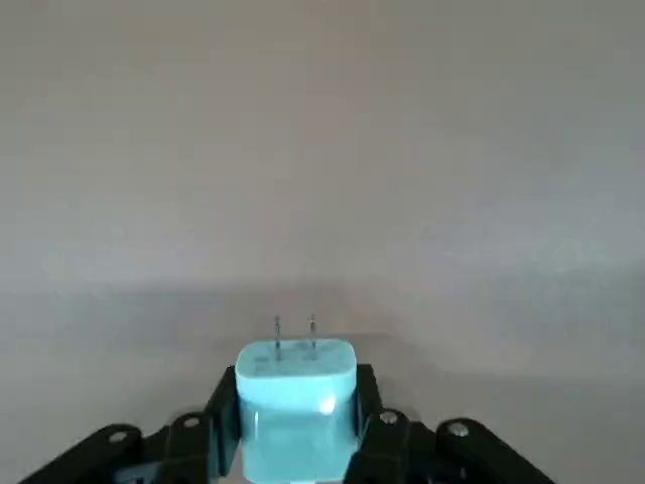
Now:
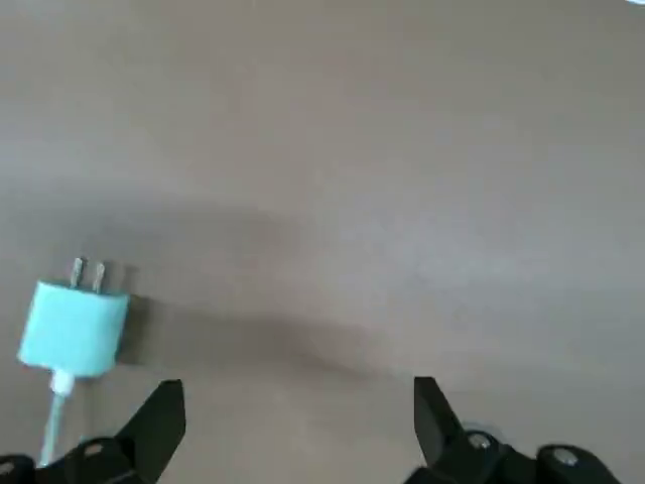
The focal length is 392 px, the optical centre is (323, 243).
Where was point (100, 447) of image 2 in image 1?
on the gripper
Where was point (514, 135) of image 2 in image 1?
out of view
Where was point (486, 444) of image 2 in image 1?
on the gripper
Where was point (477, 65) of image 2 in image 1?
out of view
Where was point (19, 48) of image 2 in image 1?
[225, 14]
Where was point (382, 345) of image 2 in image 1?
out of view
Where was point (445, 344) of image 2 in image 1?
out of view
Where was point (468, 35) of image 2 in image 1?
out of view
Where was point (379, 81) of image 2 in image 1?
out of view
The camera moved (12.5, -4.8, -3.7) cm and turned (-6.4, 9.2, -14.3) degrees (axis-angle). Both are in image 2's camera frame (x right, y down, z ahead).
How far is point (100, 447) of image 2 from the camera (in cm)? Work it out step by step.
In image 1: it moves with the camera, so can't triangulate
Depth by eye ≈ 9.6 cm
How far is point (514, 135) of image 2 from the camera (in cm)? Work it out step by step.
In image 1: out of view, so can't triangulate
Depth by eye ≈ 24.1 cm
